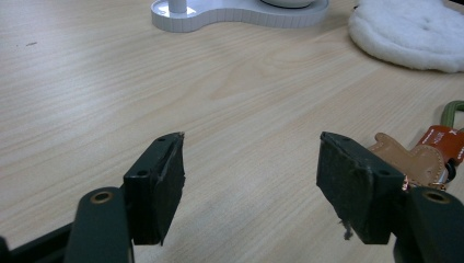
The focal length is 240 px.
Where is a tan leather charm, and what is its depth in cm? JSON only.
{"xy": [419, 162], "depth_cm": 14.5}
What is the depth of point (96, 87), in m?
0.185
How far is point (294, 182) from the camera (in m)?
0.145
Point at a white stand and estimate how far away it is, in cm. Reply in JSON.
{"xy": [205, 12], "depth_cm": 26.3}
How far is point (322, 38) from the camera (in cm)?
27.8
